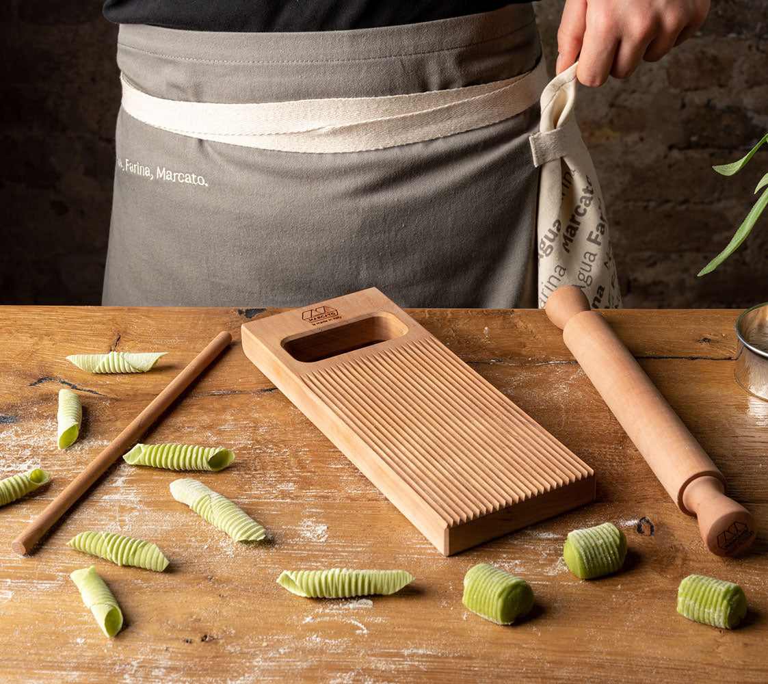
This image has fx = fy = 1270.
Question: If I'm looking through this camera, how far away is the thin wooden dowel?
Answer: 29.2 inches.

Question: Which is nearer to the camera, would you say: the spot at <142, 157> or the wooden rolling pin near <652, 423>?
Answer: The wooden rolling pin near <652, 423>.

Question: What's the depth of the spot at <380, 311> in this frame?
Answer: 33.1 inches.

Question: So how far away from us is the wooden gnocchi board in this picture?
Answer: 28.7 inches.

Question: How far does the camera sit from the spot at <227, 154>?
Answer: 40.1 inches.

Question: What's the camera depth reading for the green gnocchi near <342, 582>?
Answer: 25.2 inches.

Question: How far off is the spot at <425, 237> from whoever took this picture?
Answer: 41.0 inches.

